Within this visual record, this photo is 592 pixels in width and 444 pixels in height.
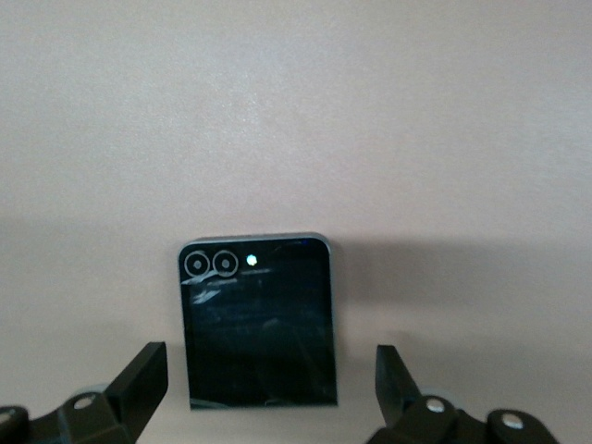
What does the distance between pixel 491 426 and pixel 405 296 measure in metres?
0.08

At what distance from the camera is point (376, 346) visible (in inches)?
7.10

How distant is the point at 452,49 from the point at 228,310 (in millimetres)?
163

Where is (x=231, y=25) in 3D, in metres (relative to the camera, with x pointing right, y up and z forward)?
(-0.032, 0.095, 0.171)

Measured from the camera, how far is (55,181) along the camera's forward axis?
18.2cm

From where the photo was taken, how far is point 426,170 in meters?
0.17

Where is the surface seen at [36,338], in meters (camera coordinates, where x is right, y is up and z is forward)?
(-0.140, -0.061, 0.190)

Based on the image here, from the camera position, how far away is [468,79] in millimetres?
167

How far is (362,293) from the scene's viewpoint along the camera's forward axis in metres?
0.18

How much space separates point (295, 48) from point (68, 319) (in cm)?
18.2

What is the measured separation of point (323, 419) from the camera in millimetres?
185

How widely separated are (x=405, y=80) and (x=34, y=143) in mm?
188

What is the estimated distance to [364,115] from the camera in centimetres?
17.1

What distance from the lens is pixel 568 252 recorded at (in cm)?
17.1
